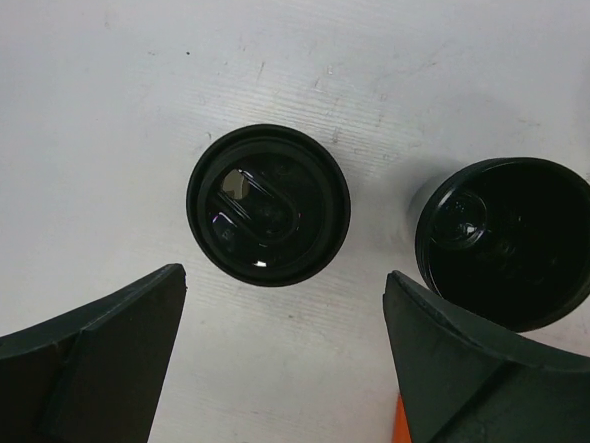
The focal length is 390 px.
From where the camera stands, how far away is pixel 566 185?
188 millimetres

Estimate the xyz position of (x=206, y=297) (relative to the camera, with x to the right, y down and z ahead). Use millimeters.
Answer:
(-74, 63, 326)

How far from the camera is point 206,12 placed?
0.291 m

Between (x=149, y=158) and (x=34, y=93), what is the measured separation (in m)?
0.105

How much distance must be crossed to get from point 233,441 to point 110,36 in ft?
1.155

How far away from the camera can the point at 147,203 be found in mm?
317

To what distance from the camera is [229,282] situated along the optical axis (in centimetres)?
32.3

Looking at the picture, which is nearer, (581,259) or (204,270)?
(581,259)

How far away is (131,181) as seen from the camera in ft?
1.034

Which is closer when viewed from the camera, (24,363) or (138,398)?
(24,363)

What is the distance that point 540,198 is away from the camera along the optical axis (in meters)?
0.211

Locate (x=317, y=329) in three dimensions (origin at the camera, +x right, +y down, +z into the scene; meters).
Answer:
(0.019, 0.089, 0.323)

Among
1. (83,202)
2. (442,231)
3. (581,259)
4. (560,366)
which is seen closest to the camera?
(560,366)

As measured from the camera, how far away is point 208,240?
0.682 feet

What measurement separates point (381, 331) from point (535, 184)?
16.9 centimetres

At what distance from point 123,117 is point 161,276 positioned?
0.731 feet

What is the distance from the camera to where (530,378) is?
0.179 ft

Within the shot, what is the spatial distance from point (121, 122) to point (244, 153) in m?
0.164

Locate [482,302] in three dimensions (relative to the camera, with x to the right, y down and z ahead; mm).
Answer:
(106, 46, 219)

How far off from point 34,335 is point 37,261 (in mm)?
302

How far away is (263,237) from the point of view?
0.206 meters

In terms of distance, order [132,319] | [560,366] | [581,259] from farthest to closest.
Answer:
[581,259] → [132,319] → [560,366]

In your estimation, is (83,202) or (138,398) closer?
(138,398)
